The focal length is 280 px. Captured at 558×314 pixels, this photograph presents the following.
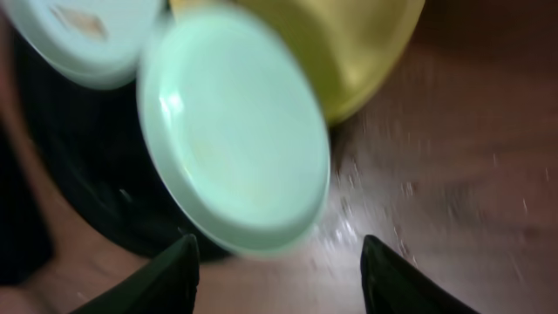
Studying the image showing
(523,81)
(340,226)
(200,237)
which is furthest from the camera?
(200,237)

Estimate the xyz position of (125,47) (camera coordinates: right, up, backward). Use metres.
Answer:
(-0.142, 0.103, -0.266)

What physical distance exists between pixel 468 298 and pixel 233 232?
0.19 meters

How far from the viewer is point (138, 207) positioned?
313 millimetres

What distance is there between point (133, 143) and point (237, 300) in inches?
7.76

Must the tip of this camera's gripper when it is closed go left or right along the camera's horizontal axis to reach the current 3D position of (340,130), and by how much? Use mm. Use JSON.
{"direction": "right", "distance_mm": 49}

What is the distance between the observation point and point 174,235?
0.30 metres

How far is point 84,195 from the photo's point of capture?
1.105 ft

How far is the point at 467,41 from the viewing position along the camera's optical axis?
0.18m

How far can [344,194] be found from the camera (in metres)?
0.23

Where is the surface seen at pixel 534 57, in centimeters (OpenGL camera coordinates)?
(15.3, 5.8, -16.6)

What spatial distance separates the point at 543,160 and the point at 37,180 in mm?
534

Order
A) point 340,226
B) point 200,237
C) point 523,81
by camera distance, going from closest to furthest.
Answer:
point 523,81, point 340,226, point 200,237

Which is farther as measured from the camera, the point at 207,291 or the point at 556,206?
the point at 207,291

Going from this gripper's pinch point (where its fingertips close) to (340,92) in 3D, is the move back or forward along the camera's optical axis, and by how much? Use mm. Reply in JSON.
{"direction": "forward", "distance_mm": 107}

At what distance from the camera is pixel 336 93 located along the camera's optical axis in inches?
7.97

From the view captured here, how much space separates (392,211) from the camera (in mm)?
216

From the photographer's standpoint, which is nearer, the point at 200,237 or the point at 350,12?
the point at 350,12

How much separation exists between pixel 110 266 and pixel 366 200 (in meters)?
0.34

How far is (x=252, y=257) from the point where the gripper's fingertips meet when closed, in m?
0.19

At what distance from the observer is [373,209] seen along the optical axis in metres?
0.22

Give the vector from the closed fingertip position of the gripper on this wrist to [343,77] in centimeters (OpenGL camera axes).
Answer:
(4.8, 9.0, -10.4)

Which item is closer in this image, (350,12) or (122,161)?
(350,12)

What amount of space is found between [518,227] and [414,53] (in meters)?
0.14

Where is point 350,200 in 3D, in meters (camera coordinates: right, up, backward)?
(0.059, -0.035, -0.226)

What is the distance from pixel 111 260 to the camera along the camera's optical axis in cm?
36.0

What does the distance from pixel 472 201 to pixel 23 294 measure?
646 millimetres
